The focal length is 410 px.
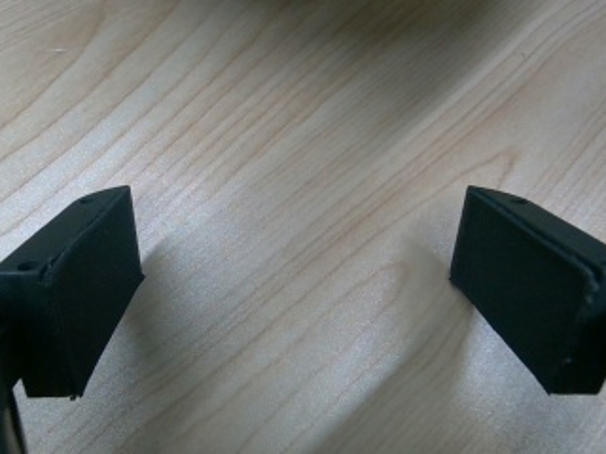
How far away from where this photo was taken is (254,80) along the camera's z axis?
0.13 metres

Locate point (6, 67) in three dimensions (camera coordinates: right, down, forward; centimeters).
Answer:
(-9.3, -5.0, 12.1)

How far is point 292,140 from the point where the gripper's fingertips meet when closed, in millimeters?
23

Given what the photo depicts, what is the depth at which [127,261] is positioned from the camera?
86 mm

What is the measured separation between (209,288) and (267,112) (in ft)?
0.18

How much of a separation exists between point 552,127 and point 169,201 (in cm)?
11.4

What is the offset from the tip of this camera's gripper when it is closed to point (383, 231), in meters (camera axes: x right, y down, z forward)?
(0.025, 0.006, 0.002)

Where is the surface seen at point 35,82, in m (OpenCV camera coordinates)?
(-0.082, -0.045, 0.119)

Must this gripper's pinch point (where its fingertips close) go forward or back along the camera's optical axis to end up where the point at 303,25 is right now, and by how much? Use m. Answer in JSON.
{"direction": "forward", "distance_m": 0.029}

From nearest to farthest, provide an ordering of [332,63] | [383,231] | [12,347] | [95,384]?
[12,347] < [95,384] < [383,231] < [332,63]

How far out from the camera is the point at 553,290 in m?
0.07

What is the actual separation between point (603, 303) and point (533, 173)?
65 mm

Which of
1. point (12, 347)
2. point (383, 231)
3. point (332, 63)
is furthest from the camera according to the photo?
point (332, 63)

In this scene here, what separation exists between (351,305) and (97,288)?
0.187 feet

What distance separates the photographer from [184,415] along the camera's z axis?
87 millimetres

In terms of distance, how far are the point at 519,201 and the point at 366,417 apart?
0.06 metres

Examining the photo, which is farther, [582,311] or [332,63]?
[332,63]

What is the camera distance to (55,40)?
12.6 cm

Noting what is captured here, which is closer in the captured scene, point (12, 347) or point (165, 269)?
point (12, 347)

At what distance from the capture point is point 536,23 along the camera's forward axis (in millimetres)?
146

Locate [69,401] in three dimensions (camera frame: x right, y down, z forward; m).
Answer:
(-0.051, 0.039, 0.086)

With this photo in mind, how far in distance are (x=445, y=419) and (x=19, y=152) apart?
12.9 centimetres

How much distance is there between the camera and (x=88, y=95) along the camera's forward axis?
11.9cm

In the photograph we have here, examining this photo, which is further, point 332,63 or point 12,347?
point 332,63

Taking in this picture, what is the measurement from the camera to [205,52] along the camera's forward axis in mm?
129

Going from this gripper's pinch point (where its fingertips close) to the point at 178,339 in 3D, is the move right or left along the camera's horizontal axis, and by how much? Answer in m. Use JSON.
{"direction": "left", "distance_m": 0.025}

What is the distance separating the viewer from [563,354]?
0.231 ft
